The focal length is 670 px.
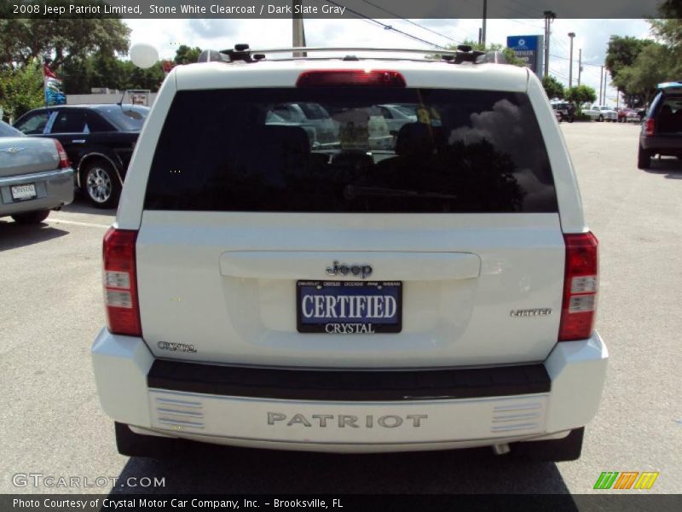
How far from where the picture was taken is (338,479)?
3.21m

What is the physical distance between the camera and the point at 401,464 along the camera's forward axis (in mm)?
3330

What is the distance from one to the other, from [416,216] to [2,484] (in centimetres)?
235

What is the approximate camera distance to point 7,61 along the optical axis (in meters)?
55.2

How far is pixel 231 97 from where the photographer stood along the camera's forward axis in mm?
2695

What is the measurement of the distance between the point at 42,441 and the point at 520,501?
2.46m

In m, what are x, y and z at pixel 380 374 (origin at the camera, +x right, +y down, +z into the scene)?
(0.16, 0.46, 2.62)

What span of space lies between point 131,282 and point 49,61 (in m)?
64.7

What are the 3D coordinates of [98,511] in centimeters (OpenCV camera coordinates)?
(-108, 114, 299)

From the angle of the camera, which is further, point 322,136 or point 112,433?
point 112,433

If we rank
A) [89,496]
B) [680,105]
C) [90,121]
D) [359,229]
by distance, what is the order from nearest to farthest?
[359,229] < [89,496] < [90,121] < [680,105]

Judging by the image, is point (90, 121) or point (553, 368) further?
point (90, 121)

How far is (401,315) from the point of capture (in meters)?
2.63

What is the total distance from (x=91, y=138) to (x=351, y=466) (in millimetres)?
9127

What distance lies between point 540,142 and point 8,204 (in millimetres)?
7495

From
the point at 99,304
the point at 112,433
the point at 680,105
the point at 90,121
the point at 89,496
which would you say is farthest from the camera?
the point at 680,105

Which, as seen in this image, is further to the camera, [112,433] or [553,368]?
[112,433]

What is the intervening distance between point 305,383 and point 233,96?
118 cm

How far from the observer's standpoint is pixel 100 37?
58062mm

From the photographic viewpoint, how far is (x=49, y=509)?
3.00 m

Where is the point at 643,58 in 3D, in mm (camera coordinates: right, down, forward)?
(27569, -18003, 61062)

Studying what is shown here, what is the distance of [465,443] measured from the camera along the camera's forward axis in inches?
104

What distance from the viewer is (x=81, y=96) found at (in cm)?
5638
